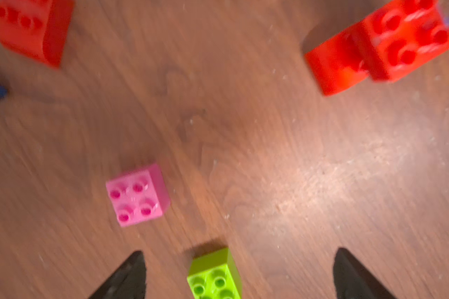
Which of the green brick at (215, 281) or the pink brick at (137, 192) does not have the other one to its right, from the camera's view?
The green brick.

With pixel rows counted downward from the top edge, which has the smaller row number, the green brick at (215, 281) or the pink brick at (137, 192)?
The pink brick.

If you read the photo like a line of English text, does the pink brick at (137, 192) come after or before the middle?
Before.

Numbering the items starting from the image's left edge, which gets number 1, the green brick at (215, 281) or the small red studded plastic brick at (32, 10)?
The small red studded plastic brick.

